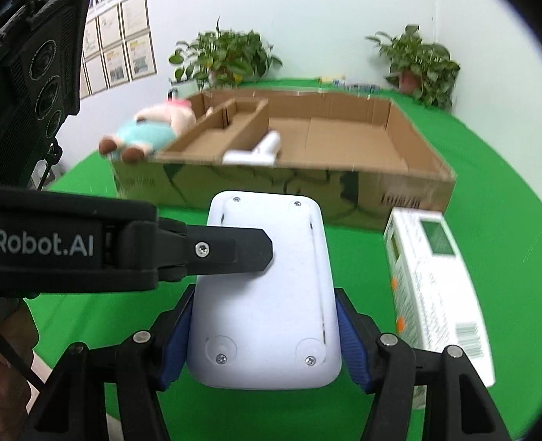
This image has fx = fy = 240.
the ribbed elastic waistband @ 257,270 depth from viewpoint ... not in view
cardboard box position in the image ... 341,189
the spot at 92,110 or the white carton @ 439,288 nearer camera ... the white carton @ 439,288
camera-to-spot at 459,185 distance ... 300 mm
